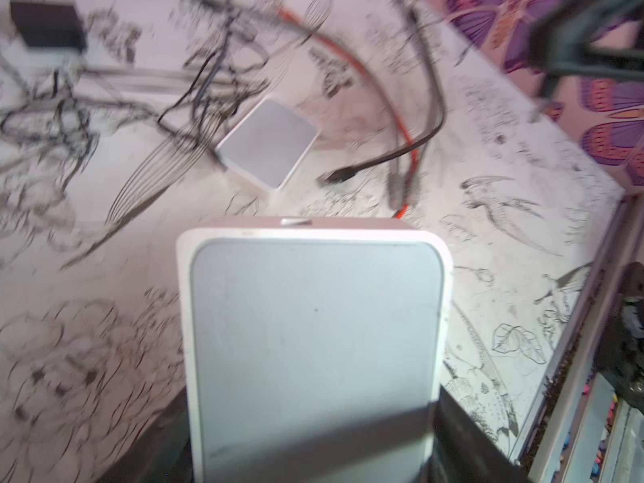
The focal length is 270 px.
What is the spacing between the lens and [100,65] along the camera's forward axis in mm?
263

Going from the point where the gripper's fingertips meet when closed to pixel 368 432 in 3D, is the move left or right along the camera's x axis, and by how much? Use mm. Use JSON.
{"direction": "right", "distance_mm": 18}

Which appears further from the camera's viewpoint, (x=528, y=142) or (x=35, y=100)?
(x=528, y=142)

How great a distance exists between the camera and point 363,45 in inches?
16.90

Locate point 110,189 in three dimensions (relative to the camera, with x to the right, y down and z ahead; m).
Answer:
(-0.178, -0.041, 0.219)

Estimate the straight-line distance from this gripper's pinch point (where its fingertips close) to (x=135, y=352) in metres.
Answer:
0.15

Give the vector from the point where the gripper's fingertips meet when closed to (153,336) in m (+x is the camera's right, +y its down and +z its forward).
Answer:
(-0.116, 0.014, 0.096)

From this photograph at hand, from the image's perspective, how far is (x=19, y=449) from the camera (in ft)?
0.49

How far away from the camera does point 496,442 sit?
24.4cm

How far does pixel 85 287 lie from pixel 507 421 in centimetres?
36.3

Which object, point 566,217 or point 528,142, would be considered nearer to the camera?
point 566,217

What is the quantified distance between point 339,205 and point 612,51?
0.21m

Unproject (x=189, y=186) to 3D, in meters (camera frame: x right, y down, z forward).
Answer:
(-0.122, -0.048, 0.243)

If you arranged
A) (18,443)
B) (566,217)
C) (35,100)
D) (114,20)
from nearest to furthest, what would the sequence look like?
(18,443), (35,100), (114,20), (566,217)

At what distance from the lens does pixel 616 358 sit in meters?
0.32

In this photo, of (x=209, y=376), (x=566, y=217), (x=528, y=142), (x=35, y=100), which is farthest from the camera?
(x=528, y=142)

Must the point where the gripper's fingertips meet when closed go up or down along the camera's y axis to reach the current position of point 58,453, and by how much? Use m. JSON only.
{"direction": "down", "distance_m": 0.067}

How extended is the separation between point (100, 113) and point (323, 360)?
0.999 feet

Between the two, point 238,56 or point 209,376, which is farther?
point 238,56

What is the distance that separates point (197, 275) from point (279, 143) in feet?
0.74

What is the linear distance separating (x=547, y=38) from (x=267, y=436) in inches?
6.42

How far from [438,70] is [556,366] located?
1.430 feet

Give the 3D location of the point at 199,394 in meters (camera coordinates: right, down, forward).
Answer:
(-0.032, 0.037, 0.069)

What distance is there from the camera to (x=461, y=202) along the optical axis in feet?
1.16

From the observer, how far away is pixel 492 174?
1.299 feet

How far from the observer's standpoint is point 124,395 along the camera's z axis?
174 millimetres

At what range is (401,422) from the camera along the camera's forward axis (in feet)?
0.25
